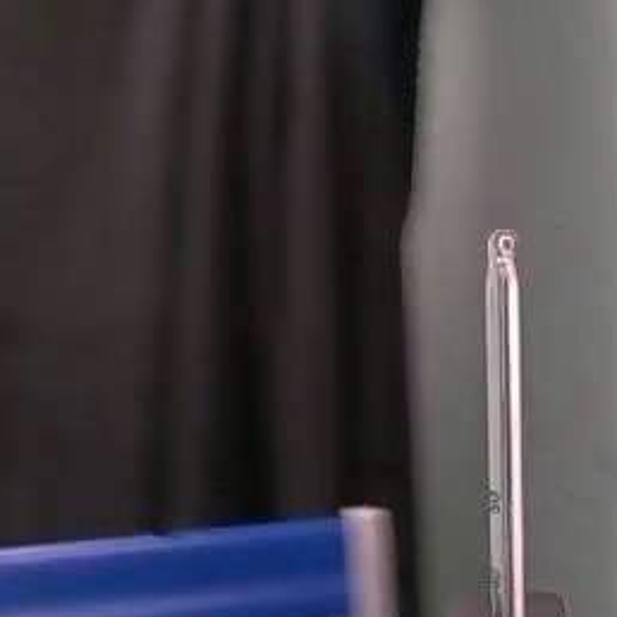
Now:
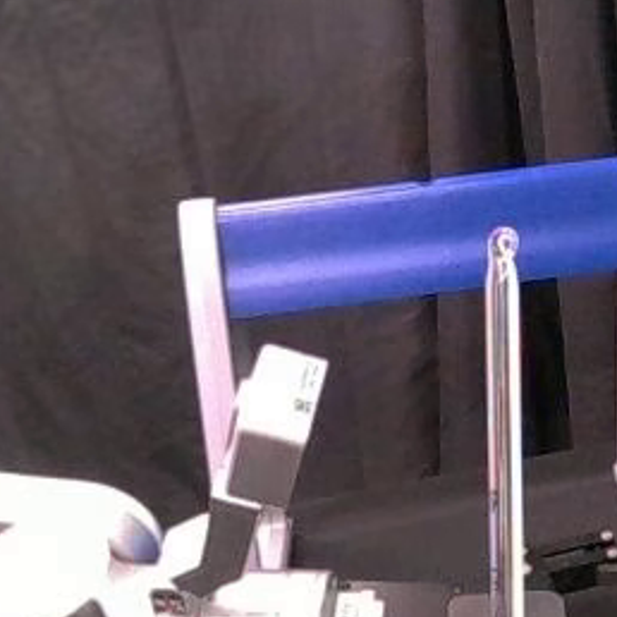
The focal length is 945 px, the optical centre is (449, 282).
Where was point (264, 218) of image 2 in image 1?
[13, 568]
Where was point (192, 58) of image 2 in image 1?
out of view
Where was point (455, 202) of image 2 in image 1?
[198, 556]
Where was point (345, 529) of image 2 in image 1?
out of view
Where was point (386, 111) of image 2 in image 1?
[133, 383]
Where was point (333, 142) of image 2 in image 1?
[76, 406]
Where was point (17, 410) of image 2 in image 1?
out of view
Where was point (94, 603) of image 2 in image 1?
out of view
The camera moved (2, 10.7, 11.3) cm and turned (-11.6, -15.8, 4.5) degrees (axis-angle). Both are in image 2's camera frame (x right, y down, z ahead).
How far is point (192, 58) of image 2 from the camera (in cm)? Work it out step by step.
In image 1: out of view, so can't triangulate
Depth by eye: about 122.6 cm
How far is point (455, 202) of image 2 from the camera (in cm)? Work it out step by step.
In image 1: (198, 556)
Lens distortion: small
Corrected for the turn = (198, 556) rotated by (11.6, 15.8, -4.5) degrees = (482, 359)
Disparity in y = 359 - 202 = 157 px
Pixels from centre = 359 - 282 = 77 px
Depth = (focal length * move down - pixels from centre * move ahead) / disparity = (945 * 10.7 - 77 * 11.3) / 157 = (10111.5 - 870.1) / 157 = 9241.4 / 157 = 58.9 cm
